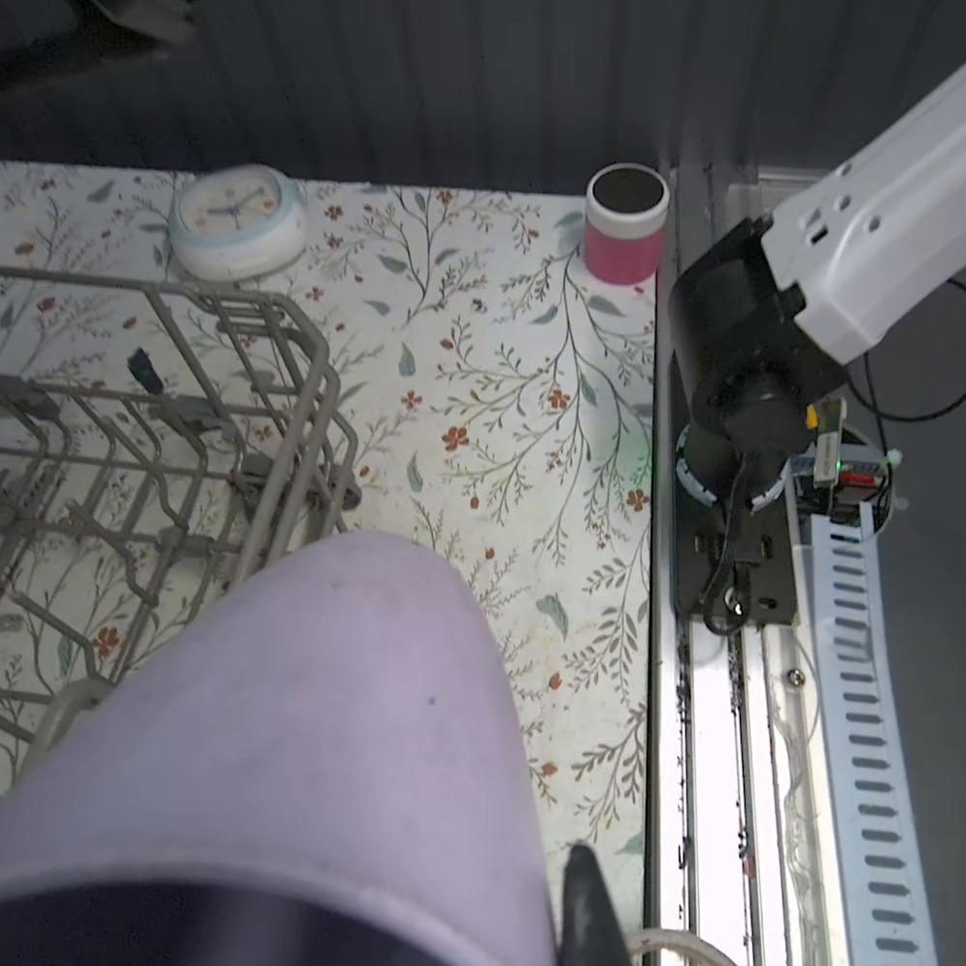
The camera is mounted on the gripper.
Input: If the camera had to dodge the pink cup at column 630, row 202, which way should it dodge, right or left?
Output: left
Input: Suppose the image is cut down the middle and the two halves trade places. Would the pink cup at column 630, row 202 then sit in the left-hand half?
Output: yes
